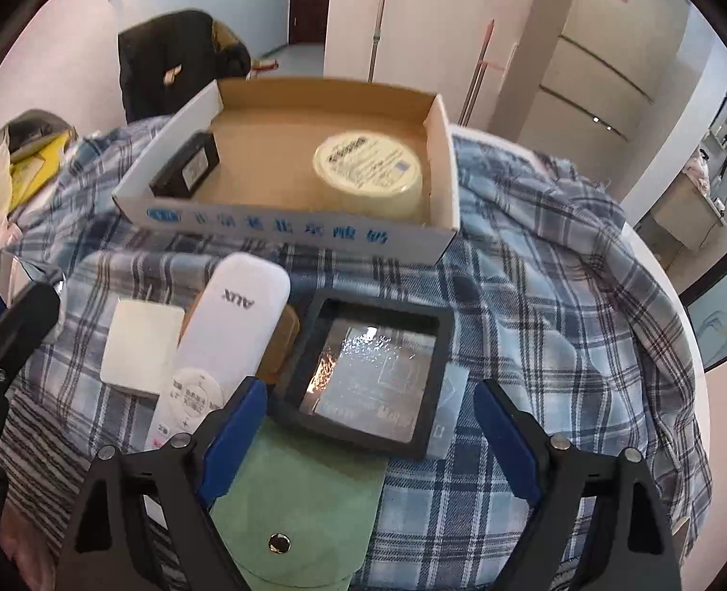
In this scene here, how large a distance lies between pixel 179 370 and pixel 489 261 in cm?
19.9

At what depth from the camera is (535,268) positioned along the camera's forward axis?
0.649 ft

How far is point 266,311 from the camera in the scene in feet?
0.398

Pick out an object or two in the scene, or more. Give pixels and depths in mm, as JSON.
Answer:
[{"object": "small black box", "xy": [186, 167], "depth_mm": 176}, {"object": "round yellow tub", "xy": [369, 174], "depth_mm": 155}]

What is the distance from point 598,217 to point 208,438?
353 mm

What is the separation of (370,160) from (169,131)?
0.188 metres

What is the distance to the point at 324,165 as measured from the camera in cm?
15.5

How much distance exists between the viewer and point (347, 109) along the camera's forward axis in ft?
0.840

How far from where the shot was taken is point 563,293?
192mm

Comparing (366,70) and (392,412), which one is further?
(366,70)

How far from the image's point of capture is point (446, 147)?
194 millimetres

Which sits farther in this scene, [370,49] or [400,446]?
[370,49]

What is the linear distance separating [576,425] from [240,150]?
34.4 centimetres

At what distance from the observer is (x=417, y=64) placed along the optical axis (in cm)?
111.4

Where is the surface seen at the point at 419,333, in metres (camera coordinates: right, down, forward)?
(0.026, 0.018, 0.136)

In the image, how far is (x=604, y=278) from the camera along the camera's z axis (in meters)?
0.200

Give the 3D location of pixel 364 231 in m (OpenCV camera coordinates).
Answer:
(0.000, -0.036, 0.164)
